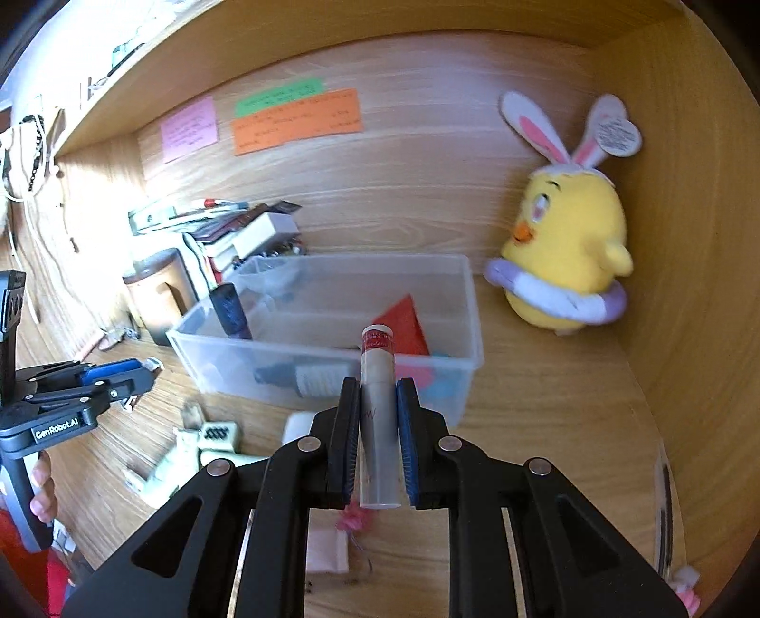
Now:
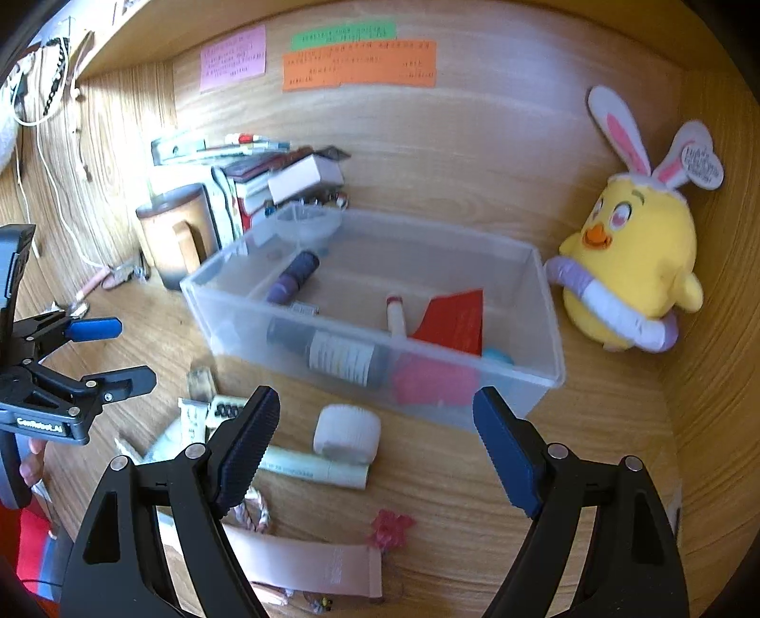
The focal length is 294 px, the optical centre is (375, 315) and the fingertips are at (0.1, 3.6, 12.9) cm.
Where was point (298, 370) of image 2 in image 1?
[272, 396]
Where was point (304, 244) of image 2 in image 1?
[271, 292]
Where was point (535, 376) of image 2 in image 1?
[457, 360]
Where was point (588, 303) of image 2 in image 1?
[520, 293]
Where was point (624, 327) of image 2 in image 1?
[558, 307]
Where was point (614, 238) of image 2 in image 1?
[537, 229]
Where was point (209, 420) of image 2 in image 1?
[200, 442]
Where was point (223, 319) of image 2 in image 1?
[206, 361]
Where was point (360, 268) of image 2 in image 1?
[323, 305]
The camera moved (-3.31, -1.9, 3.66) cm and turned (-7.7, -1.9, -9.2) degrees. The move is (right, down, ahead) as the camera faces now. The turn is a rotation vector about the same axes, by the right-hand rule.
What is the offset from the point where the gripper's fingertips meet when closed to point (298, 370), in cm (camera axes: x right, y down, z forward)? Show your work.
Match in image 1: (272, 396)
Lens distortion: too large to triangulate
Estimated depth ≈ 20.8 cm
Right of the camera ≈ -5.7 cm
Down from the camera ≈ 4.0 cm
Offset = (right, down, depth) − fingertips = (-5.7, 4.0, 20.8) − (0.1, 3.6, 12.9) = (-5.8, 0.4, 7.9) cm
Would the fingertips close on that exact spot? no
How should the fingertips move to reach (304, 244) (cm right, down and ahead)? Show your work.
Match in image 1: (271, 292)
Lens distortion: too large to triangulate
Estimated depth ≈ 32.4 cm
Right of the camera ≈ -8.1 cm
Down from the camera ≈ -8.2 cm
Offset = (right, down, depth) − fingertips = (-8.1, -8.2, 32.4) − (0.1, 3.6, 12.9) = (-8.2, -11.8, 19.5) cm
Would the fingertips close on that exact spot? no
